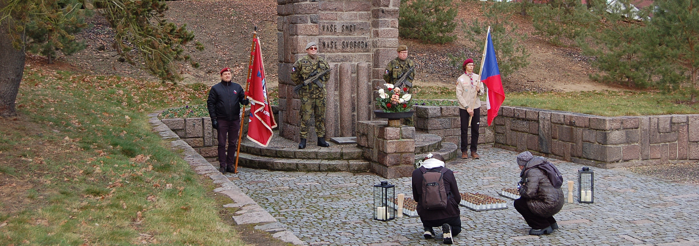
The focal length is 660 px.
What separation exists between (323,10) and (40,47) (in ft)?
41.5

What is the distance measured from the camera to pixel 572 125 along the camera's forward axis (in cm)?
1162

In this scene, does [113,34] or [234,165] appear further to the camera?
[113,34]

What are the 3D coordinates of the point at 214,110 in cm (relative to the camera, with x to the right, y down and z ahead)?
(-211, -19, 1036)

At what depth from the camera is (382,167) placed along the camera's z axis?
33.7 ft

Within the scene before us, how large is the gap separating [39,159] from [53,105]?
491 centimetres

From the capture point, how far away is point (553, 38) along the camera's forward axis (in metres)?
32.3

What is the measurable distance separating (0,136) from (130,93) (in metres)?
9.60

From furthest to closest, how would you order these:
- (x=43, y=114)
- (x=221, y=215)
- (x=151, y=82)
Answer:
(x=151, y=82)
(x=43, y=114)
(x=221, y=215)

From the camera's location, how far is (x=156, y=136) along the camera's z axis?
11.2 metres

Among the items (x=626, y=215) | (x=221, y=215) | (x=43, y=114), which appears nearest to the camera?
(x=221, y=215)

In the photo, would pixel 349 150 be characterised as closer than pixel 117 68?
Yes

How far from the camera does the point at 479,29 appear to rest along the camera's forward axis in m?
24.7

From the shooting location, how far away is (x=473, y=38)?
24.5m

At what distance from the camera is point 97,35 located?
26938 mm

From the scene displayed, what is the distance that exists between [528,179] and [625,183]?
12.3 feet

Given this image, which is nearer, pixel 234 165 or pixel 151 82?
pixel 234 165

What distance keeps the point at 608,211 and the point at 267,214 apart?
4258 mm

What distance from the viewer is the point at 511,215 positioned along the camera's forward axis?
791cm

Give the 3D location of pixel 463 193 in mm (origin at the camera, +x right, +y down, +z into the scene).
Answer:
(1548, 956, 8969)

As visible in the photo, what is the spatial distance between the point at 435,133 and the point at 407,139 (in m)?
3.39

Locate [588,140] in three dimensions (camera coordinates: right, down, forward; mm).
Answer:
(4092, 298, 11320)

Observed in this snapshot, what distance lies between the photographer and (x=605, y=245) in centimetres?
664
